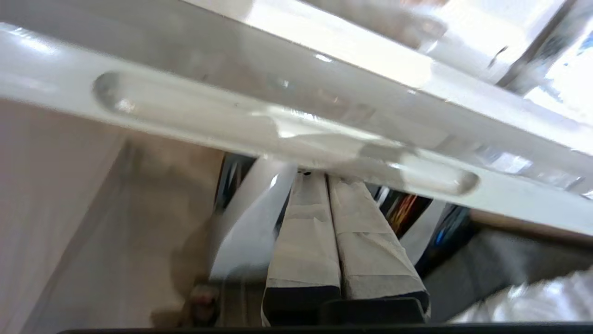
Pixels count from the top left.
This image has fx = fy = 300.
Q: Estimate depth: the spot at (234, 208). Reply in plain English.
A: Roughly 63.3 cm from the viewpoint.
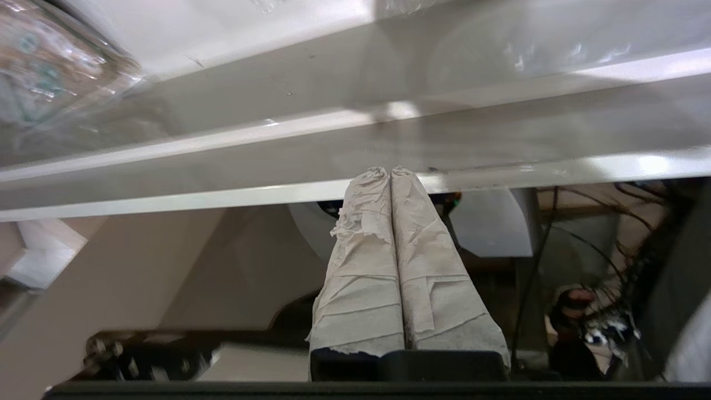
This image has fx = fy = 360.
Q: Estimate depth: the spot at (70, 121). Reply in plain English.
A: Roughly 53.3 cm from the viewpoint.
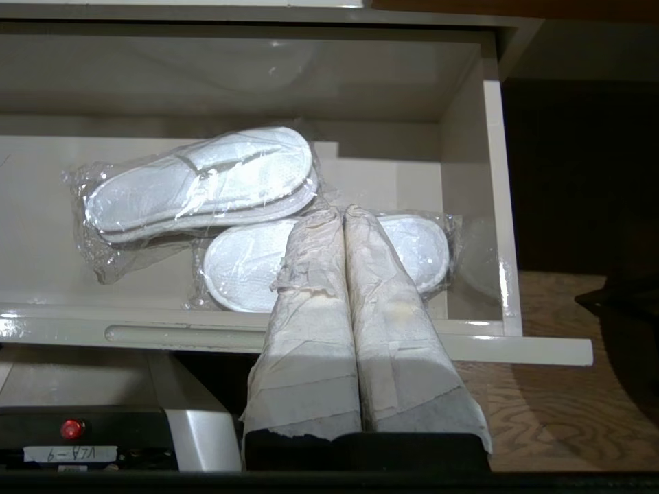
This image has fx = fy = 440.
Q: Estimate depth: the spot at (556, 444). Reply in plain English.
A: Roughly 80.9 cm from the viewpoint.
